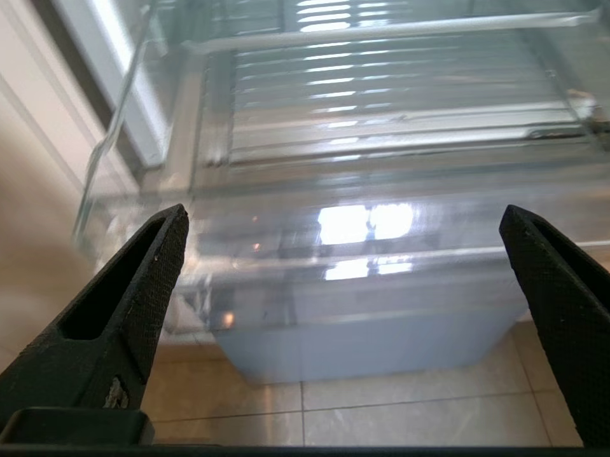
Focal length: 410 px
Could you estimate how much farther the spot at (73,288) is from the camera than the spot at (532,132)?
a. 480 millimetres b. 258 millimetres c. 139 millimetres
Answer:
b
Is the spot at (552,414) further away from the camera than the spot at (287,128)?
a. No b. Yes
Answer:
b
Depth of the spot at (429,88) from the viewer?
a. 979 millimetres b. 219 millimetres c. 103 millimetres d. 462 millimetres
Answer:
d
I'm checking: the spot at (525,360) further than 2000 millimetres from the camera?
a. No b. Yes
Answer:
a
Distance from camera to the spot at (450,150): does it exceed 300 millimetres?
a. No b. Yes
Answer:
b
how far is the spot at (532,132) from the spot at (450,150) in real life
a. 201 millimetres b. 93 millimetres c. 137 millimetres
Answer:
b
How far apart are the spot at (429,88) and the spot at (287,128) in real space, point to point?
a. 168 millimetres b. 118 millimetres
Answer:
a
